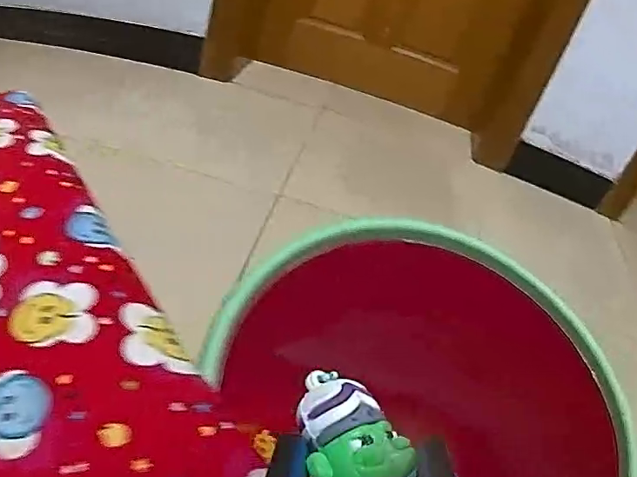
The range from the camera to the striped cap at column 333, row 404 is 0.123 m.
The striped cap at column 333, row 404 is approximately 0.017 m in width.
